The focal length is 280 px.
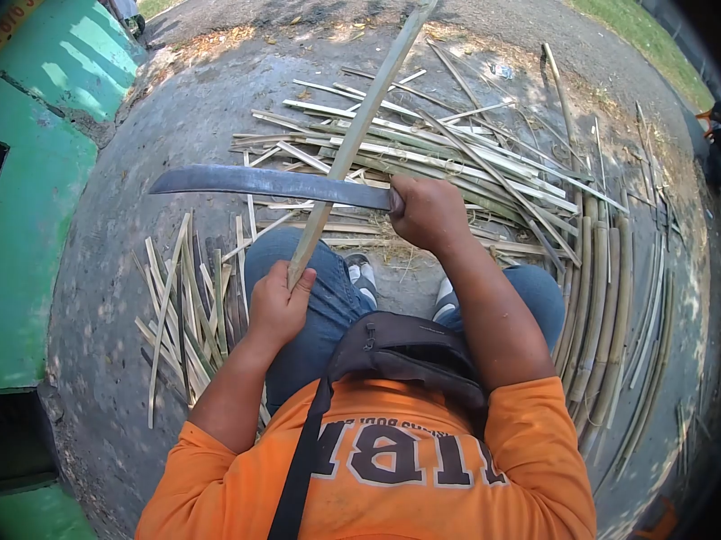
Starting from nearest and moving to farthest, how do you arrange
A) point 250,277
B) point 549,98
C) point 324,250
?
point 250,277 → point 324,250 → point 549,98

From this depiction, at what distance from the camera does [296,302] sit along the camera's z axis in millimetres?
349

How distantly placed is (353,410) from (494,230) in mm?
709

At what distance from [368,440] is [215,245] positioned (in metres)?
0.782

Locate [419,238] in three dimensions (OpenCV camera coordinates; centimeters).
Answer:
(7.5, -4.0, 34.3)

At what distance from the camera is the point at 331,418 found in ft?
0.960

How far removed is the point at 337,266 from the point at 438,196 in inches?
8.02

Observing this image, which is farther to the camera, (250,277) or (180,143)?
(180,143)

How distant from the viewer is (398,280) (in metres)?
0.791

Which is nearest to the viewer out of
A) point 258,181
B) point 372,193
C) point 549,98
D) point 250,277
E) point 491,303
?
point 258,181

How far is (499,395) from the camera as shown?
289mm

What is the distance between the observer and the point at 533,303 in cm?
35.0

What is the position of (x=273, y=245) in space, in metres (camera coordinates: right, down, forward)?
(-0.132, -0.038, 0.409)

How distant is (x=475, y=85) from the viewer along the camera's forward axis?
3.029ft

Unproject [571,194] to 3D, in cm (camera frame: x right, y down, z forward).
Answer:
(79.7, -28.3, 78.9)

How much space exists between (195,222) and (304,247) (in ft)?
2.317

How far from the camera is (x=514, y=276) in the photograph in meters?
0.391

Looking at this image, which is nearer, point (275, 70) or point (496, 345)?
point (496, 345)

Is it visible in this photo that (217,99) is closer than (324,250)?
No

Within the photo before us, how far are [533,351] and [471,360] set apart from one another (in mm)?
83

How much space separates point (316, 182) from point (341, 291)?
0.638 ft

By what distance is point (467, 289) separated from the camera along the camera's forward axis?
12.62 inches

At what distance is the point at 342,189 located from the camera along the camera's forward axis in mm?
319
